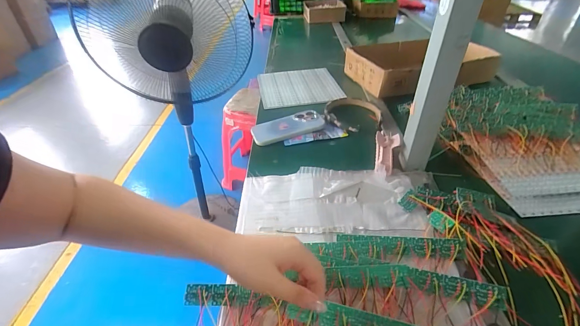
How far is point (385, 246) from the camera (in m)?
0.399
